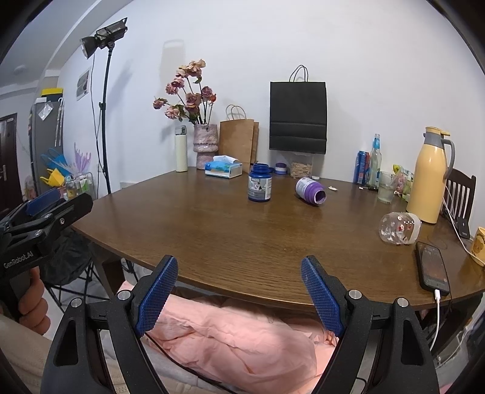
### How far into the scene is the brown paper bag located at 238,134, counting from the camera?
85.9 centimetres

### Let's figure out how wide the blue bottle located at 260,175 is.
6.2 centimetres

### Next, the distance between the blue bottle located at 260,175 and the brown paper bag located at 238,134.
46.7 centimetres

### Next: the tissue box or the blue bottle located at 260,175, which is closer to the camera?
The blue bottle

